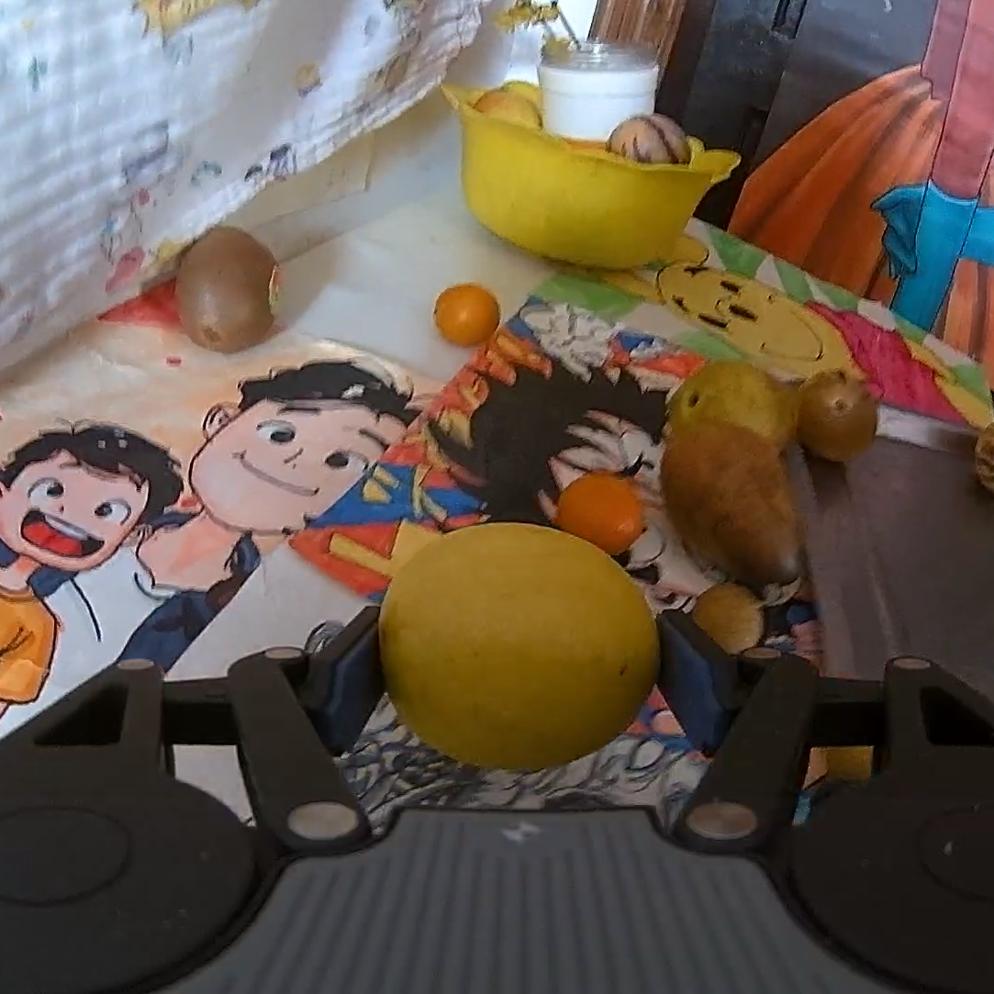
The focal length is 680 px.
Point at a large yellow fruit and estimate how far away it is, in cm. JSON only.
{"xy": [519, 643], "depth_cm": 11.7}
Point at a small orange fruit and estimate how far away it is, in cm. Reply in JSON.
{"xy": [600, 510], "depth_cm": 25.1}
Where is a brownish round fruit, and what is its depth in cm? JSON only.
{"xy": [228, 274], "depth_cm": 28.3}
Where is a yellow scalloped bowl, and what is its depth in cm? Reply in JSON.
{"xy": [575, 204], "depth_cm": 41.4}
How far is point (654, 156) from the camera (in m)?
0.383
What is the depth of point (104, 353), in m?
0.268
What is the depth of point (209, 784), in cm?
15.1
